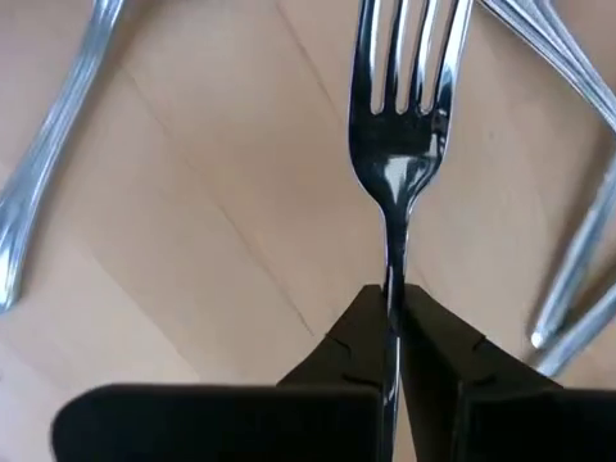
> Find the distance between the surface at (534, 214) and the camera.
13.4 centimetres
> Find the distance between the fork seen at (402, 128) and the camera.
10.3 centimetres
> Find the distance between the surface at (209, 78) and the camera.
12.0 centimetres
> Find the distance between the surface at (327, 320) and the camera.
15.1 centimetres
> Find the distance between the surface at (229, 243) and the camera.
13.9 centimetres
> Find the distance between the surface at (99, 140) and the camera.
12.6 centimetres
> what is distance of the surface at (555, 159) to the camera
12.7 centimetres
